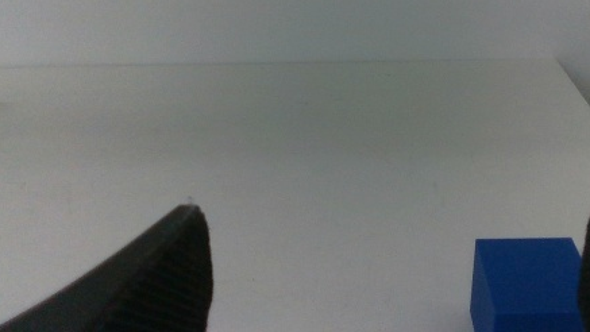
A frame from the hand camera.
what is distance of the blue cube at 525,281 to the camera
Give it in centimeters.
28.1
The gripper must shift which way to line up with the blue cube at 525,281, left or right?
right
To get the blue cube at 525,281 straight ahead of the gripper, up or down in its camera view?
down
